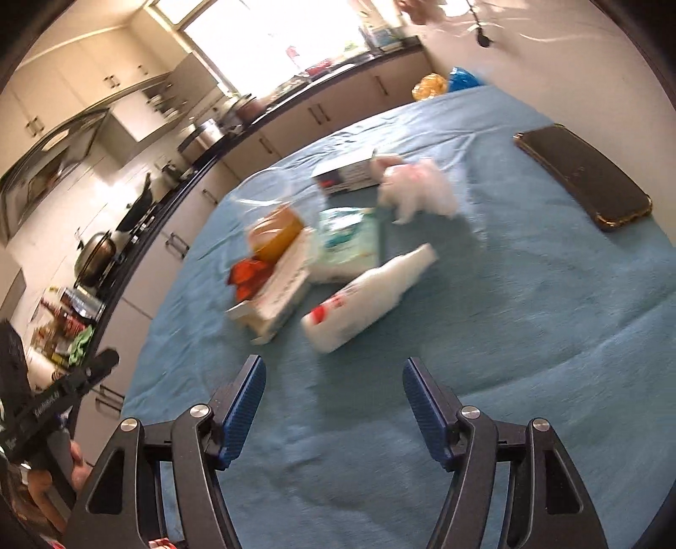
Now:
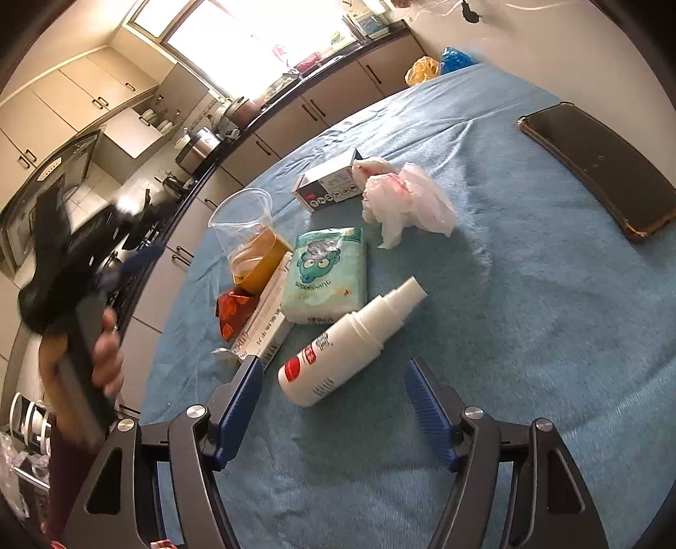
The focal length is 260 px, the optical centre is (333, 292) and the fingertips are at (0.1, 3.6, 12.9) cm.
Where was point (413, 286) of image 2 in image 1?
[427, 250]
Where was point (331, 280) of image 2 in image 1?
[353, 245]
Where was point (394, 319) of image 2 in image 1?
[411, 275]
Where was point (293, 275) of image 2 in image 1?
[316, 241]
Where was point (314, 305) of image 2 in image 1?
[337, 264]
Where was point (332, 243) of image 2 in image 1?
[353, 218]
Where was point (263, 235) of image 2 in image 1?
[282, 211]
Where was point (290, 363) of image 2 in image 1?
[316, 309]
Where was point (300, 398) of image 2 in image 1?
[324, 341]
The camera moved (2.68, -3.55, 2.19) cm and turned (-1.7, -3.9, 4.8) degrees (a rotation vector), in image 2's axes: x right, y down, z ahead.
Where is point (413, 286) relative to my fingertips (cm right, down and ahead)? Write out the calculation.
In image 1: (427, 250)
Lens distortion: small
With the camera's turn undone = (427, 250) rotated by (1.7, 3.9, -4.8) degrees = (444, 232)
Disparity in y = 232 - 286 = -54 px
Pixels from centre = 232 - 292 = -60 px
Depth = (focal length * move down - pixels from centre * move ahead) / disparity = (260 * (-3.55) - (-60) * 2.19) / (-54) = (-923 - (-131.4)) / (-54) = -791.6 / (-54) = 14.7 cm
Right of the camera ~ 4.7 cm
Down from the camera ~ -0.4 cm
Offset = (right, down, depth) - fingertips = (4.7, -0.4, 14.7) - (0.1, 3.6, 12.9) = (4.6, -4.0, 1.8) cm
Between the fingers? no
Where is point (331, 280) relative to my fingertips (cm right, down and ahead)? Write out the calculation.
In image 1: (353, 245)
Lens distortion: small
With the camera's turn undone = (353, 245) rotated by (1.7, 3.9, -4.8) degrees = (367, 234)
Disparity in y = 234 - 280 = -46 px
Pixels from centre = 234 - 292 = -58 px
Depth = (focal length * move down - pixels from centre * move ahead) / disparity = (260 * (-3.55) - (-58) * 2.19) / (-46) = (-923 - (-127.02)) / (-46) = -795.98 / (-46) = 17.3 cm
Right of the camera = (x - centre x) * depth / focal length = (331 - 333) * 17.3 / 260 = -0.1 cm
Down from the camera = (y - centre y) * depth / focal length = (280 - 292) * 17.3 / 260 = -0.8 cm
Offset = (right, down, depth) - fingertips = (-0.1, -0.8, 17.3) - (0.1, 3.6, 12.9) = (-0.2, -4.4, 4.4) cm
Between the fingers? no
